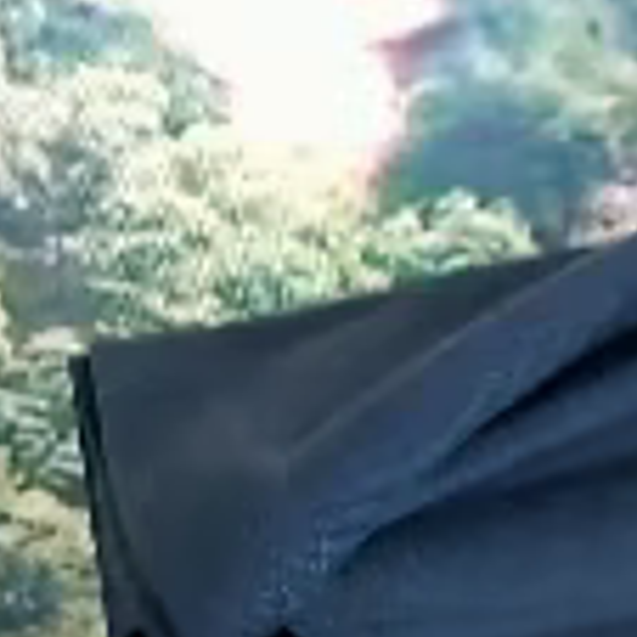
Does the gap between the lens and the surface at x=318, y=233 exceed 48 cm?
nope
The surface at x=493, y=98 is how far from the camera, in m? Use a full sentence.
From the viewpoint of this photo, the surface at x=493, y=98 is 0.27 m away.
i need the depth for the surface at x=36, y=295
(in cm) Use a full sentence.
Looking through the camera, the surface at x=36, y=295 is about 27 cm away.
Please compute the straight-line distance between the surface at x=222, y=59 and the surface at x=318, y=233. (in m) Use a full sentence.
Between the surface at x=222, y=59 and the surface at x=318, y=233, the distance is 0.04 m.
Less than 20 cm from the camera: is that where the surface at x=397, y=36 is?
nope
